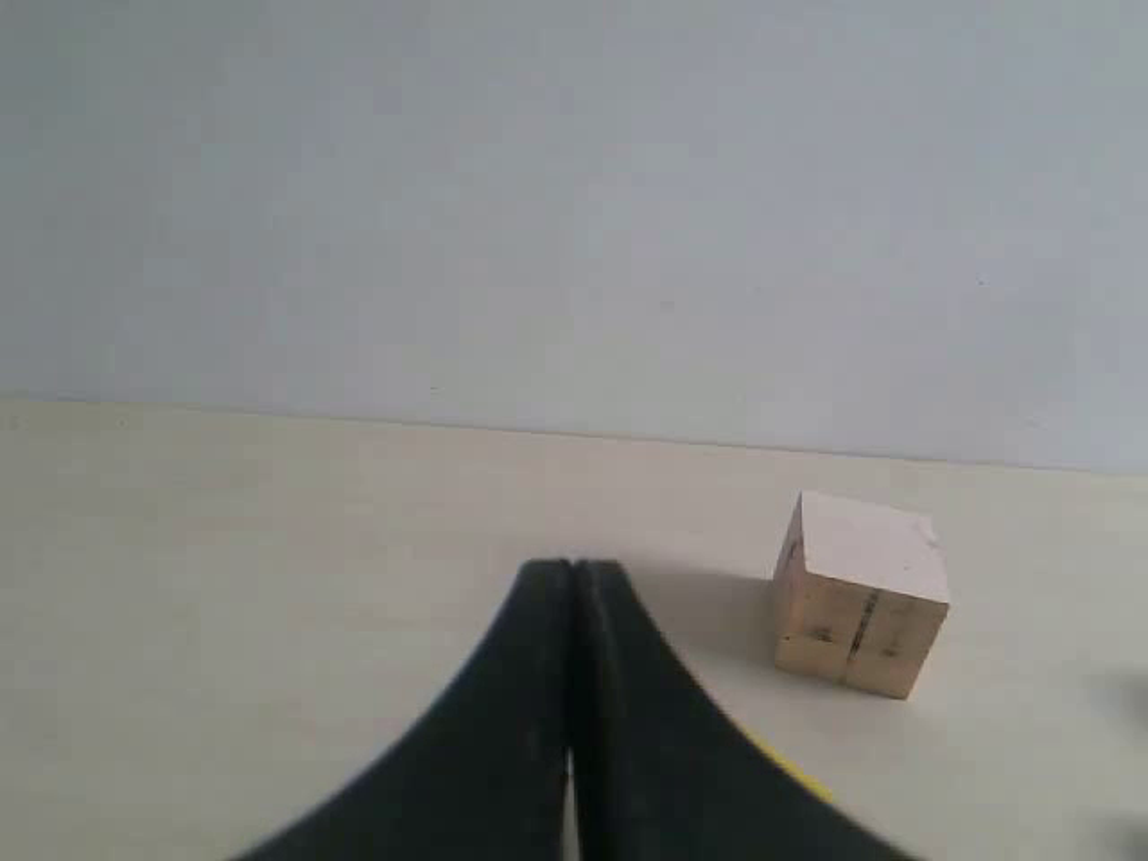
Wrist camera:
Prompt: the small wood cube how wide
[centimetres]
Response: 10

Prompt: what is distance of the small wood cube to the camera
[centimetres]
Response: 49

